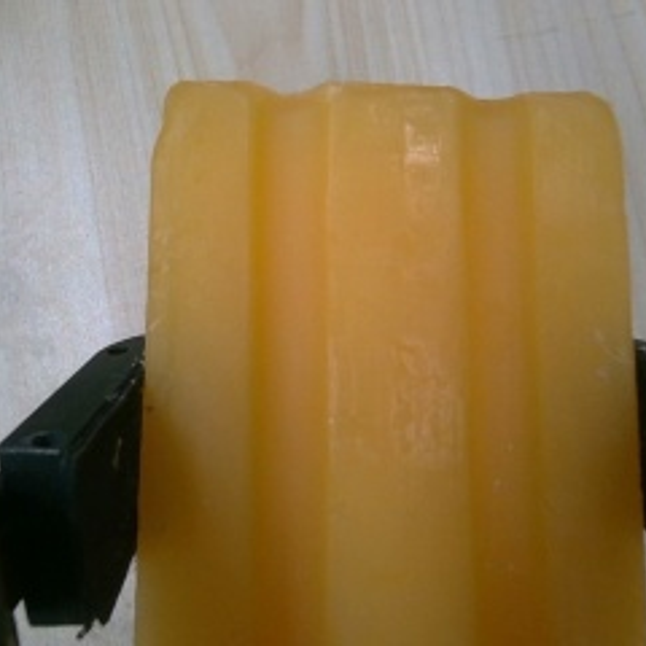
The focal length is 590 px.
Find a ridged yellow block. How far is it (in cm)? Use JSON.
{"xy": [391, 475], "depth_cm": 7.2}
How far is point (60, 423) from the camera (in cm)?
6.8
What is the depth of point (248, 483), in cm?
7.5
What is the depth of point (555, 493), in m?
0.074
